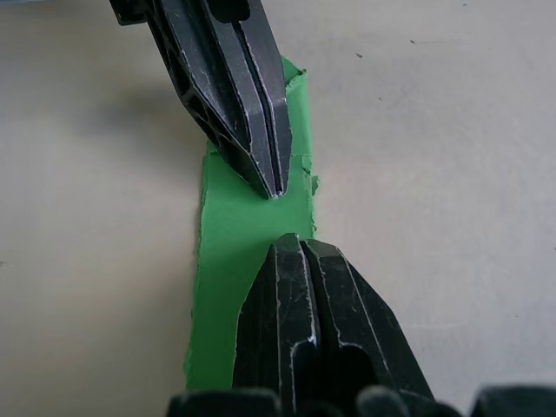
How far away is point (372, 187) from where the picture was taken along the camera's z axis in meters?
0.118

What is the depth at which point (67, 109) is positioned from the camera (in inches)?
4.83

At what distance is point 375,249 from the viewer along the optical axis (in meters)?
0.108

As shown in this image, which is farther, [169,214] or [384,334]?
[169,214]

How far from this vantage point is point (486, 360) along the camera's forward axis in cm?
9.4

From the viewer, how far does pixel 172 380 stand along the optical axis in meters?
0.086

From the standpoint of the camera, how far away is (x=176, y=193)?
0.114m

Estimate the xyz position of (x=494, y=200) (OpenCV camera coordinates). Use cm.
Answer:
(7.7, -0.2, 11.9)

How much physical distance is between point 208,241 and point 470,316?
8.1cm

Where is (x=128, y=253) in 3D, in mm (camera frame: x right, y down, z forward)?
(-46, 15, 104)

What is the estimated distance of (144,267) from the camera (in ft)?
0.334

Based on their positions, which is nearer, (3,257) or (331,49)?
(3,257)

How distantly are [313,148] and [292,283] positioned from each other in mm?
66

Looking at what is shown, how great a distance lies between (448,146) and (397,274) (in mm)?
58

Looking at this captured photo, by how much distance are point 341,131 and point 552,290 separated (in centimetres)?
8.6

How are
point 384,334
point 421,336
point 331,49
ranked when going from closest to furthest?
point 384,334
point 421,336
point 331,49

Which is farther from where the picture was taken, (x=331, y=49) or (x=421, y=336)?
(x=331, y=49)

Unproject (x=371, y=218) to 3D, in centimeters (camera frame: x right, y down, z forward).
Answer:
(3.1, 0.4, 11.3)

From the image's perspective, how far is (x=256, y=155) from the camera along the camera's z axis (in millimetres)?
102

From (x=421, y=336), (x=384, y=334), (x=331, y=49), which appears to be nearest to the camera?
(x=384, y=334)

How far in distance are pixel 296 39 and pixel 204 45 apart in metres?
0.067

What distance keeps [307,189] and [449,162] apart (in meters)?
0.056

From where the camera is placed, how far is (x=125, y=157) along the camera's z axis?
11.7cm
